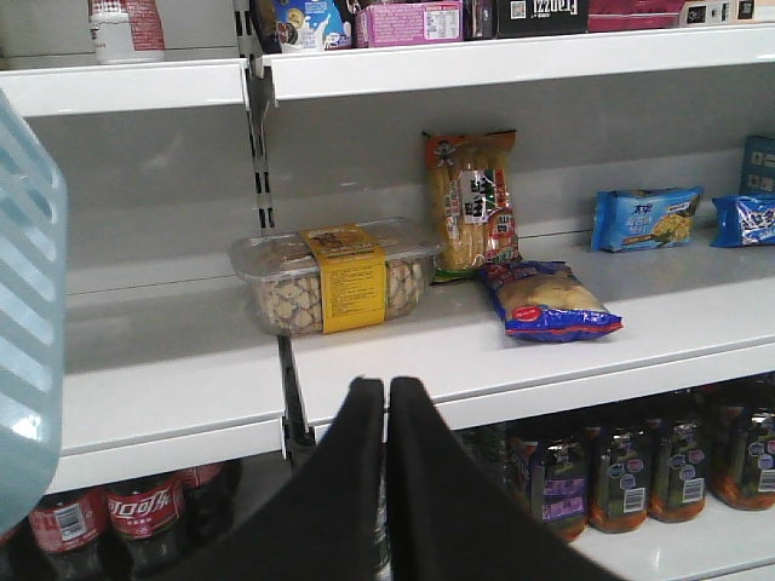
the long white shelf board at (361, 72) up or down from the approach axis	up
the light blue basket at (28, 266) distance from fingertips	9.4 centimeters
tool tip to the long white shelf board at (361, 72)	35.4 centimeters
